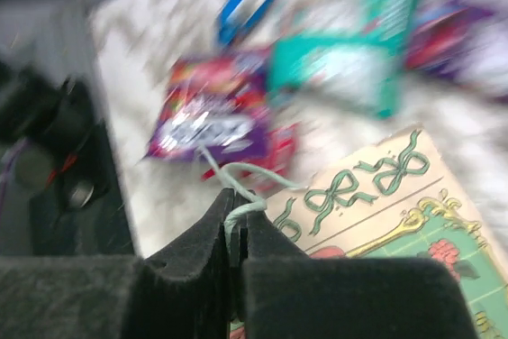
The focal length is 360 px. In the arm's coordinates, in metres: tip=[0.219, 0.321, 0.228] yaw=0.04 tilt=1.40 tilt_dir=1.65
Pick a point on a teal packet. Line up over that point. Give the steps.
Teal packet: at (352, 70)
Going straight down, the gripper lands at: (300, 277)
Gap right in the picture: about 0.073 m
Gap up in the picture: about 0.181 m
Picture right, in the arm's axes = (cos(yaw), sin(yaw)) = (cos(0.04), sin(0.04)) = (0.999, 0.040)
Picture up, in the arm's axes = (-sin(yaw), cos(yaw)) = (-0.040, 0.999)
Move = gap right * picture right + gap up * picture up = 0.073 * (0.999, 0.040) + 0.181 * (-0.040, 0.999) = (0.066, 0.184) m
New position = tip + move = (0.219, 0.321) + (0.066, 0.184) = (0.285, 0.505) m
Length of the move = sqrt(0.066^2 + 0.184^2) = 0.195 m
Already lined up (within 0.02 m)? 0.195 >= 0.02, so no
